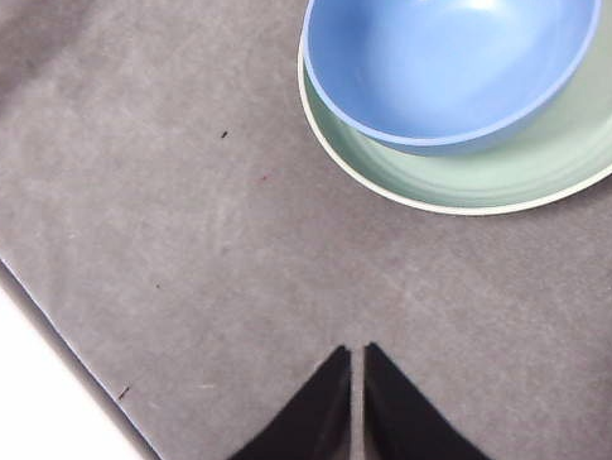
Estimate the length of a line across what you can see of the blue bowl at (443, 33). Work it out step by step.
True size ≈ 13.1 cm
Opposite edges: (303, 39), (591, 39)
Size in the image = 591 - 303 = 288 px
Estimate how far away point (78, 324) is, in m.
0.334
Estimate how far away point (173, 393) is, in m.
0.304
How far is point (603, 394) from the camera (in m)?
0.245
